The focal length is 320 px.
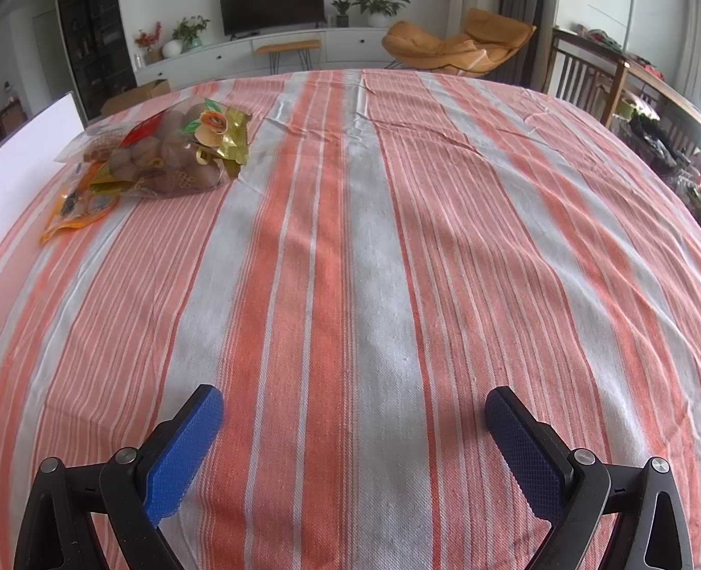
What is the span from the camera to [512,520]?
0.256 ft

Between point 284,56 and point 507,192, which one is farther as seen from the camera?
point 284,56

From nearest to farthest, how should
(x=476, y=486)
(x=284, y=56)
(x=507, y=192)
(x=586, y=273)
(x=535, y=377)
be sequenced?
(x=476, y=486) < (x=535, y=377) < (x=586, y=273) < (x=507, y=192) < (x=284, y=56)

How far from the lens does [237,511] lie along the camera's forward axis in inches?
3.28

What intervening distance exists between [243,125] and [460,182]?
164 mm

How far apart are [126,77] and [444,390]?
11.478 ft

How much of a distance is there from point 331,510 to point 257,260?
119 millimetres

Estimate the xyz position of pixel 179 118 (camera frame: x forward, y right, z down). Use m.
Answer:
(0.171, -0.116, -0.115)

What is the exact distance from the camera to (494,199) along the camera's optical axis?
0.188m

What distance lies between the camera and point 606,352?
0.116 metres

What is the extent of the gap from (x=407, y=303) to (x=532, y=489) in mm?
92

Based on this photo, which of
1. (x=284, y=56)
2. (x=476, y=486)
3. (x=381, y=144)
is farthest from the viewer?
(x=284, y=56)

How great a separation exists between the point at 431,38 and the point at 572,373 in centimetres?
208.6

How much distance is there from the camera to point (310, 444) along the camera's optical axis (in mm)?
101

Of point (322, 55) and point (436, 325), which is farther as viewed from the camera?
point (322, 55)

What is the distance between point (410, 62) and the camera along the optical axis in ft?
4.448

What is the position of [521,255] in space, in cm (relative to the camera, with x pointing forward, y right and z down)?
(15.6, 9.4, -1.7)

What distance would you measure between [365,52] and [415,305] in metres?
2.633

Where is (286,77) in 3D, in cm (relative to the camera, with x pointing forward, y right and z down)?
(38.7, -9.4, -30.7)

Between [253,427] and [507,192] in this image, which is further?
[507,192]

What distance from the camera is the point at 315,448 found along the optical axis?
0.100 metres

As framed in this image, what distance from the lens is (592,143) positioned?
11.18 inches

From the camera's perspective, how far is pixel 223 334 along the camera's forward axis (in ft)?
0.421
